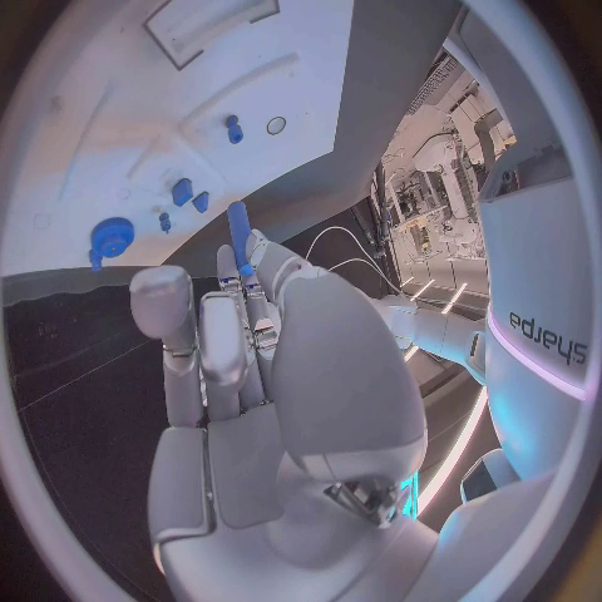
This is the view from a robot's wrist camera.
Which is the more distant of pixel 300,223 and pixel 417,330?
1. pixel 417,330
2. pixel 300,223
2
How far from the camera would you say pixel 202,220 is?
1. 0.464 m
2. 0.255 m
2
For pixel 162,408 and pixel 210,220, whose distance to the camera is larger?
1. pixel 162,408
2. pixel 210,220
1
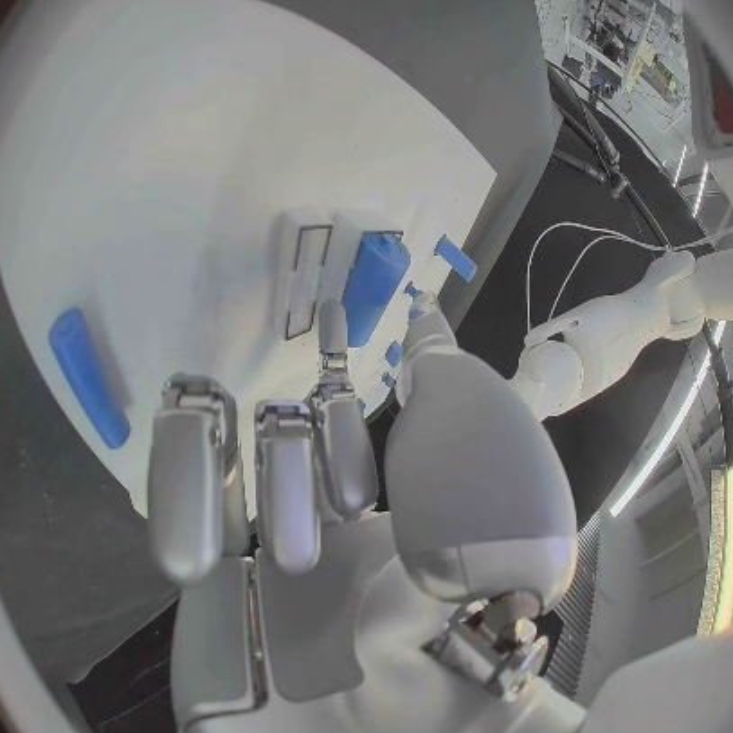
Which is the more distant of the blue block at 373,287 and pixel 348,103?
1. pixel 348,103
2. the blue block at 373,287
2
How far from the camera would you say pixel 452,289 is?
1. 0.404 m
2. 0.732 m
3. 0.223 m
1
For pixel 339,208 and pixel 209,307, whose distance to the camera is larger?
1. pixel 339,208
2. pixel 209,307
1
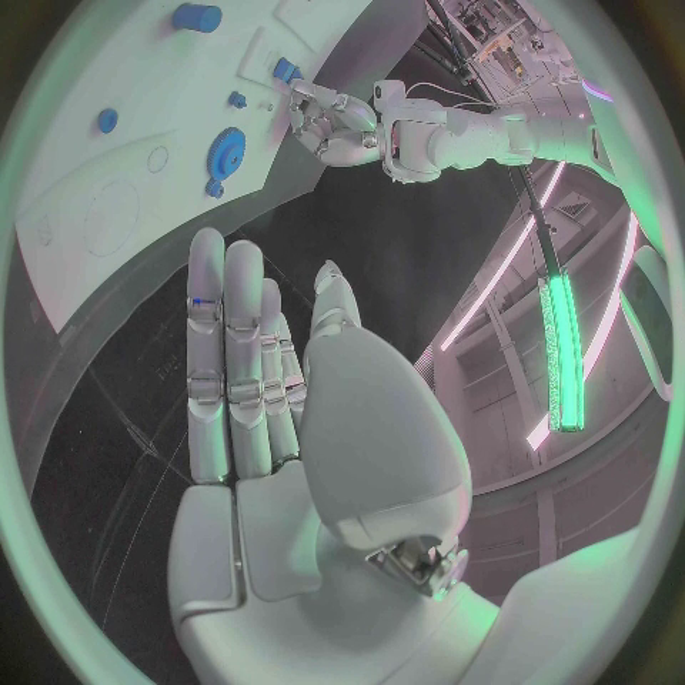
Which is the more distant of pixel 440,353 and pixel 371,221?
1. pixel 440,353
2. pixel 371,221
1
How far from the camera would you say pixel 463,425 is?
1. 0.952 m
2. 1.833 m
2
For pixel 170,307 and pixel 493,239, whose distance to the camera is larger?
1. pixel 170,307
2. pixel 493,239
2
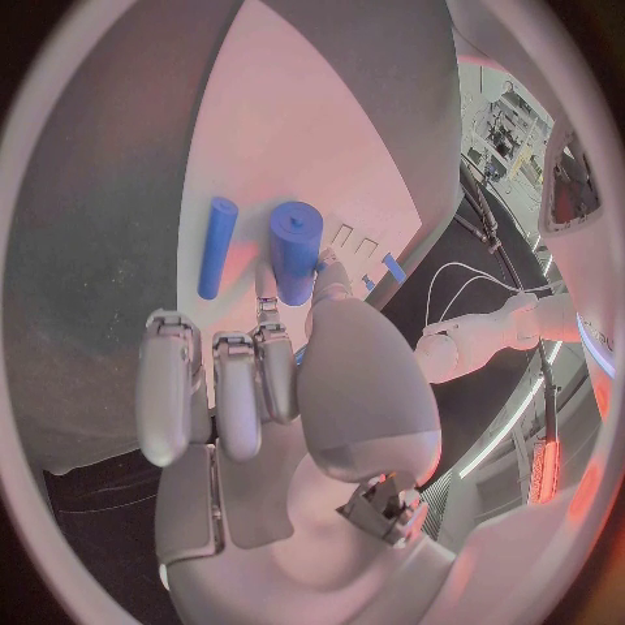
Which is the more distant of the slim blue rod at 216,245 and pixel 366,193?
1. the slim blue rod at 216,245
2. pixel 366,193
2
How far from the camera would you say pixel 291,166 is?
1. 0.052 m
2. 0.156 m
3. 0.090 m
3
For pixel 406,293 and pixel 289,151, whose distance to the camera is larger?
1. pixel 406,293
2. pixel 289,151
1
